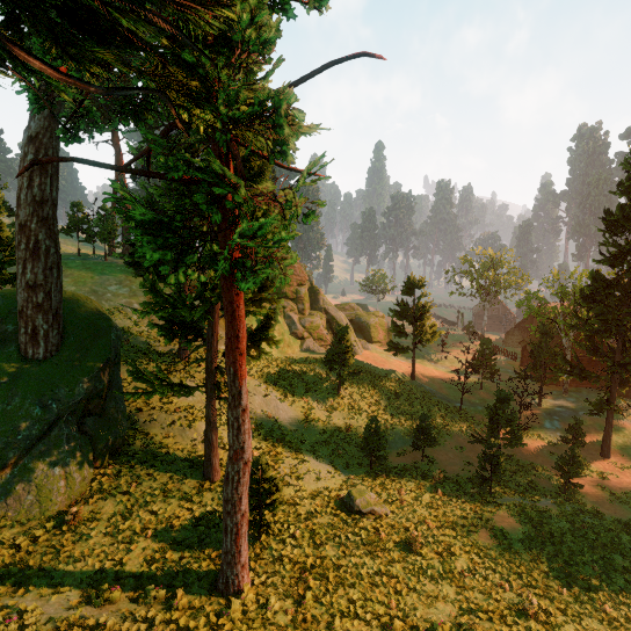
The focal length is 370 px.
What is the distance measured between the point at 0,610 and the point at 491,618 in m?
14.7

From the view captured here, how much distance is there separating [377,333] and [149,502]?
4245 centimetres

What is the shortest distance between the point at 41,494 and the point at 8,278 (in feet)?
38.6

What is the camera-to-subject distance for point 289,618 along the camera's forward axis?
11.2 meters

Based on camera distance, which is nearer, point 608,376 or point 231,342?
point 231,342

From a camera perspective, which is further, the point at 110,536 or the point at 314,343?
the point at 314,343

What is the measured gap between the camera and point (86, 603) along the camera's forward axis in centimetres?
1094

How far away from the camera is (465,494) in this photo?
2230cm

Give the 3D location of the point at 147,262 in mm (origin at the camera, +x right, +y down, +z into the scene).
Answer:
(-2798, -882, 6399)

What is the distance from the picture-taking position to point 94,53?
609 cm

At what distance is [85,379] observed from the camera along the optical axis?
16515 millimetres

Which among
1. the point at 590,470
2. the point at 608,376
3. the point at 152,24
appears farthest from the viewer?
the point at 608,376

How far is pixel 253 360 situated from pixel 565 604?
1633cm

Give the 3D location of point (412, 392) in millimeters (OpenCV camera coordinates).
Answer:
(9855, 7814, 36963)

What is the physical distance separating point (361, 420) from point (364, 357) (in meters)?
18.2

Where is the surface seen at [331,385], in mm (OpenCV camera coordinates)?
(1503, 6376, 33524)

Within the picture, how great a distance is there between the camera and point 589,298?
28.4 m

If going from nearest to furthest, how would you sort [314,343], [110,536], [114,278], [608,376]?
[110,536]
[608,376]
[114,278]
[314,343]

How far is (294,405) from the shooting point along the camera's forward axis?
2866 centimetres

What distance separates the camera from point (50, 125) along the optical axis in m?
16.0

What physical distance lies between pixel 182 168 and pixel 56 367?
13.0 metres

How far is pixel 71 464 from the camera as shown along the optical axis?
14.8 metres

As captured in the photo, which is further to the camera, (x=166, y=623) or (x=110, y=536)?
(x=110, y=536)
